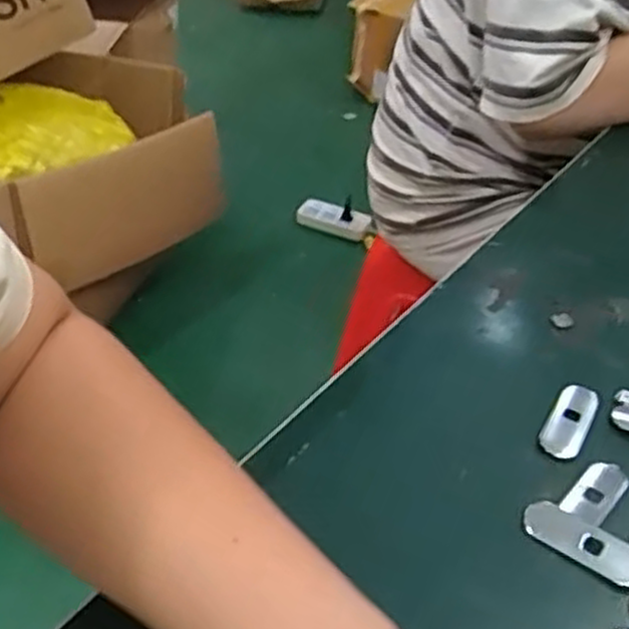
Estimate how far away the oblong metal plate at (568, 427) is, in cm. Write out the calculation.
Endpoints: (584, 387), (553, 458)
True size ≈ 3.9 cm
Apparent size = √((584 - 553)² + (458 - 387)²) = 77 px
Focal length ≈ 790 px
Depth = focal length × true size / apparent size = 790 × 3.9 / 77 = 40.0 cm
